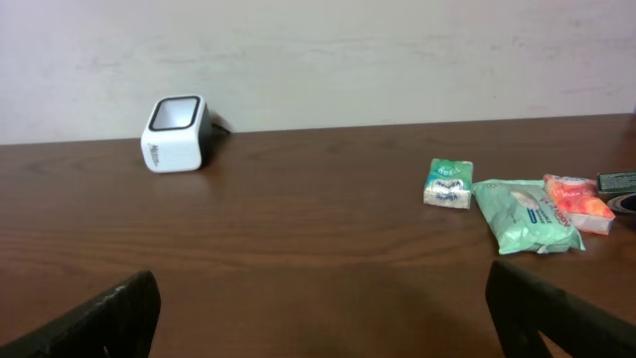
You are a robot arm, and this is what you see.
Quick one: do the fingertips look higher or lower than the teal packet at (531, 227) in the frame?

Lower

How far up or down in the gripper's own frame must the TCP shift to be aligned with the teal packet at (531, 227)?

Down by 9.9 cm

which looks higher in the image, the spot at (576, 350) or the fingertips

The fingertips

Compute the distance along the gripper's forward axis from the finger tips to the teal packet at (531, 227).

18.9 cm

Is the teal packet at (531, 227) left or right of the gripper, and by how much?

Right by 20.6 cm

